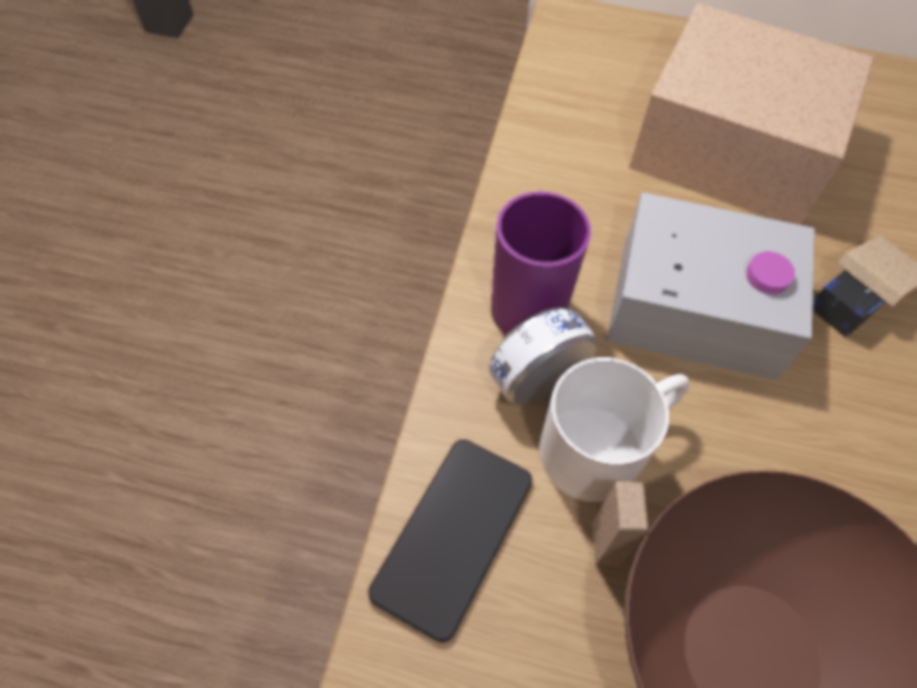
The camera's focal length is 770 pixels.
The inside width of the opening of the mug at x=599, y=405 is 80 mm.
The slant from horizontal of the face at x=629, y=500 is 0°.
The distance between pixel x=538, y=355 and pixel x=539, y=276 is 60 mm.
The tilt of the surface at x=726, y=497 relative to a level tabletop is 66°.
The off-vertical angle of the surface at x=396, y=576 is 90°.
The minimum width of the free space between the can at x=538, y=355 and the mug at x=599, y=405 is 16 mm.
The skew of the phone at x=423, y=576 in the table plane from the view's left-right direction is 62°.
